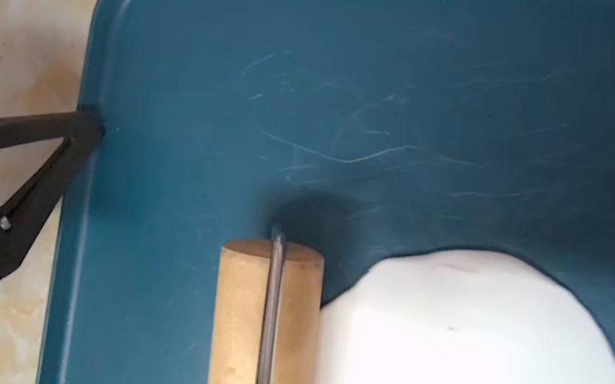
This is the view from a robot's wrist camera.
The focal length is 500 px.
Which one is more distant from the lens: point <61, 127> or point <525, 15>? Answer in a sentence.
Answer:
Of point <61, 127> and point <525, 15>, the camera is farther from point <61, 127>.
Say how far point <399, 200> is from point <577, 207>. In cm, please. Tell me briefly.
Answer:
distance from point <399, 200> to point <577, 207> is roughly 5.7 cm
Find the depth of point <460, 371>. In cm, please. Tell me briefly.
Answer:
Point <460, 371> has a depth from the camera of 18.2 cm.
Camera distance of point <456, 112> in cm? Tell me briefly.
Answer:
The photo places point <456, 112> at a depth of 18.9 cm.
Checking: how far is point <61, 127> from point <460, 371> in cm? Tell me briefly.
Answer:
The distance from point <61, 127> to point <460, 371> is 20.3 cm.
